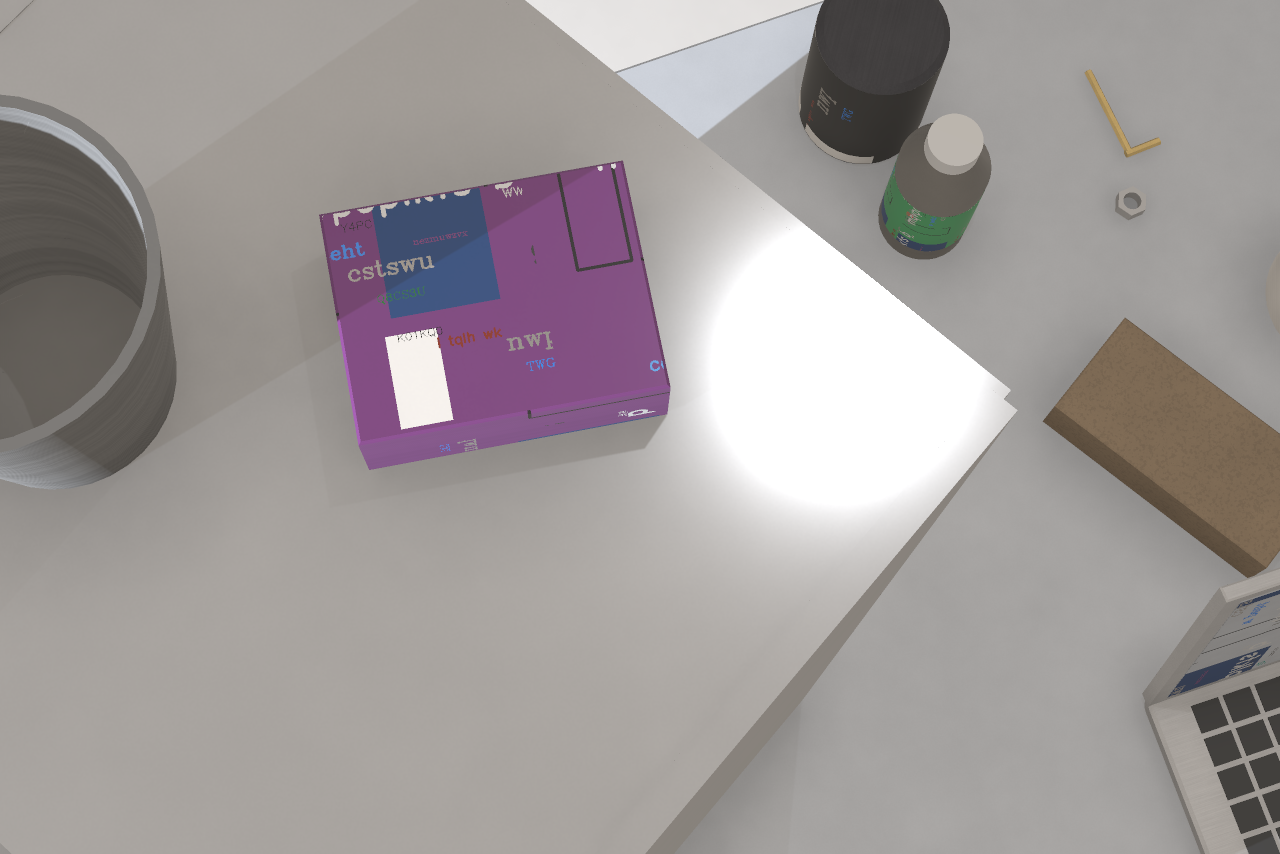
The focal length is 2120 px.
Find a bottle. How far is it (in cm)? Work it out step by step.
Position in the image: (935, 187)
Edges: (894, 165), (976, 206)
Apparent size = sqrt((976 - 894)^2 + (206 - 165)^2) = 92 px
True size ≈ 5.0 cm
Depth = focal length * true size / apparent size = 2120 * 5.0 / 92 = 115.2 cm
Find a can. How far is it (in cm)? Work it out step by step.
Position in the image: (871, 75)
Edges: (807, 61), (932, 90)
Apparent size = sqrt((932 - 807)^2 + (90 - 61)^2) = 128 px
True size ≈ 7.1 cm
Depth = focal length * true size / apparent size = 2120 * 7.1 / 128 = 117.6 cm
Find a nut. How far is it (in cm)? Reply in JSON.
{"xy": [1136, 197], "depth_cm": 124.8}
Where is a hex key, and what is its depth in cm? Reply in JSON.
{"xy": [1115, 123], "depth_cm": 126.0}
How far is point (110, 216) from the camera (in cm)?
52.7
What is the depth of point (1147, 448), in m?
1.178
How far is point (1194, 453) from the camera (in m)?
1.177
